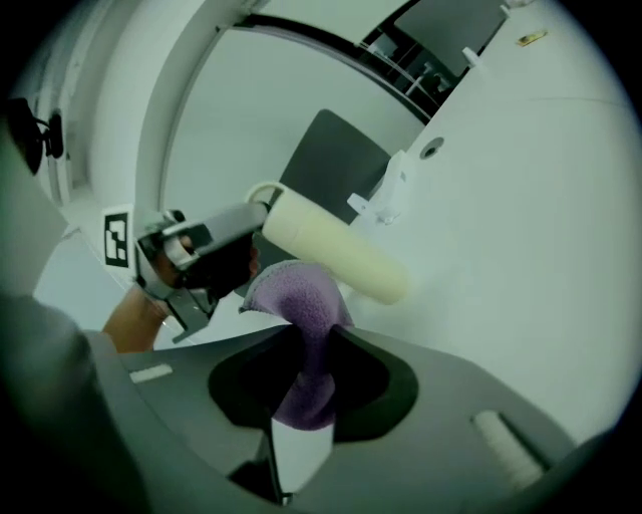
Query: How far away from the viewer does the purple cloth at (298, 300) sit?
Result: 9.6cm
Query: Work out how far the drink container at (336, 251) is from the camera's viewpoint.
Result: 14.4cm
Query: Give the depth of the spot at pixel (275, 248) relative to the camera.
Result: 53.2cm
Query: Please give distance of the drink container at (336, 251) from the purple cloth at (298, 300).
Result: 6.6cm
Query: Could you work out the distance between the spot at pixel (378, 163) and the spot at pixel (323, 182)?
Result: 16.2cm
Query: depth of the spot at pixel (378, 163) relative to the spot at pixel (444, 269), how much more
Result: 22.4cm
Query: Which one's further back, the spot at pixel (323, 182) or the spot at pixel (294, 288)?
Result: the spot at pixel (323, 182)
